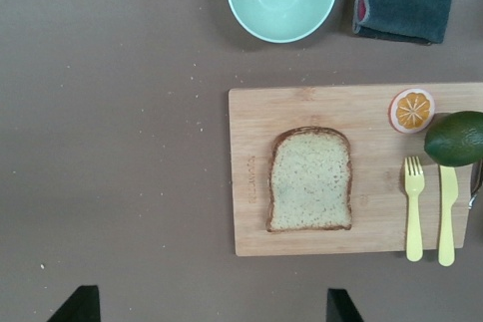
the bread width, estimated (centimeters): 11
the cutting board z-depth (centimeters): 49
